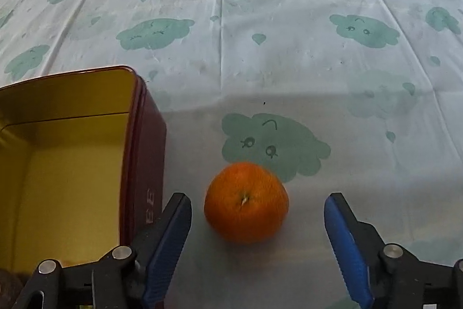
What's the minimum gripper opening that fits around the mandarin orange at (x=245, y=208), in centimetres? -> Approximately 3.9 cm.
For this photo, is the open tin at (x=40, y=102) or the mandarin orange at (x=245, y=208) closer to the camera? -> The mandarin orange is closer to the camera.
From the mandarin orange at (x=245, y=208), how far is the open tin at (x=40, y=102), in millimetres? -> I get 158 mm.
